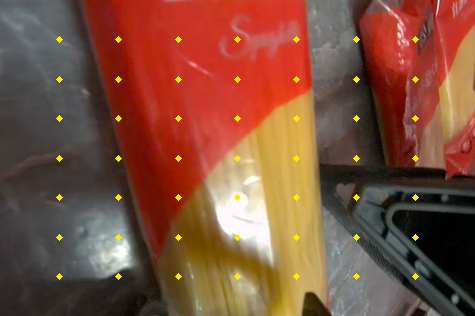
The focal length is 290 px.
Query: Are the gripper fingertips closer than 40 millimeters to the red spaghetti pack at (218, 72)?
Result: No
